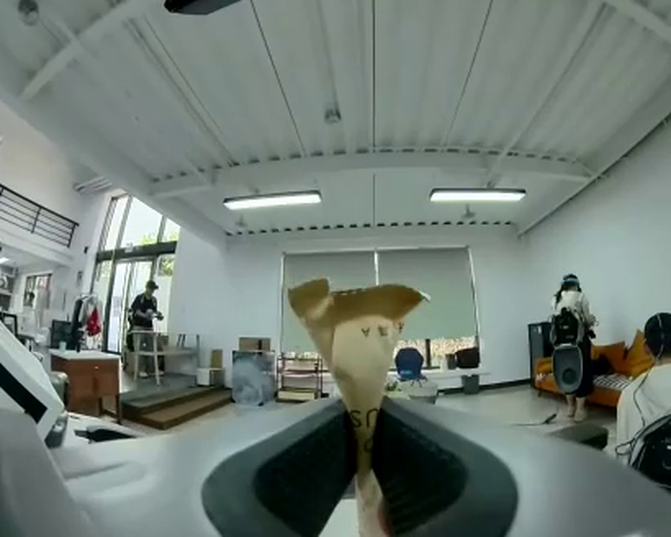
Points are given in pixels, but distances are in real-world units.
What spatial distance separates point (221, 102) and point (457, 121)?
205.7 centimetres

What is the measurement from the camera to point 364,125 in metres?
2.066

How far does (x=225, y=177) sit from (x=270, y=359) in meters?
2.757

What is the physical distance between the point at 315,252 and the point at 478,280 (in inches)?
116.92

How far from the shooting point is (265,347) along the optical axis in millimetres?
4043

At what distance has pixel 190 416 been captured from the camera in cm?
248.4

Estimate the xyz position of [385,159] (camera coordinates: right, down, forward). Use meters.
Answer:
(0.487, -1.110, 2.358)

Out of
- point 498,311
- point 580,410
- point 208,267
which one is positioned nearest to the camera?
point 580,410

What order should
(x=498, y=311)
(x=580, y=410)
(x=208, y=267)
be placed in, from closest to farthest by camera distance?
1. (x=580, y=410)
2. (x=498, y=311)
3. (x=208, y=267)

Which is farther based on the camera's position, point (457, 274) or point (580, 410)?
point (457, 274)

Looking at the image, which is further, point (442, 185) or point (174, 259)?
point (174, 259)

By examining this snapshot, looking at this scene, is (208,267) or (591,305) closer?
(591,305)

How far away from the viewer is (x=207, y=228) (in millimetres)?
3993

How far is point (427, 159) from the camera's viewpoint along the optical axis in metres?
2.285

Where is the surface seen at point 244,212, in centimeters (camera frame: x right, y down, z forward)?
(-140.3, -86.5, 370.7)

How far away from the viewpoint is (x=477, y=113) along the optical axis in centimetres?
176.8

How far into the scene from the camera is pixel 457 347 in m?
3.756

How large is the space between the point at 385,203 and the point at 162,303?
4873mm

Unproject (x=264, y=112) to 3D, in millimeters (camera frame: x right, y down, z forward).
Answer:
(-640, -1346, 1935)

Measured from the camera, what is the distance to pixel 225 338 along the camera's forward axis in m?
4.251

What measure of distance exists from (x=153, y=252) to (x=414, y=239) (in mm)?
5551

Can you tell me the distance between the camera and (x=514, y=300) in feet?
11.803

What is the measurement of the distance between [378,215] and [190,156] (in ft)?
8.830
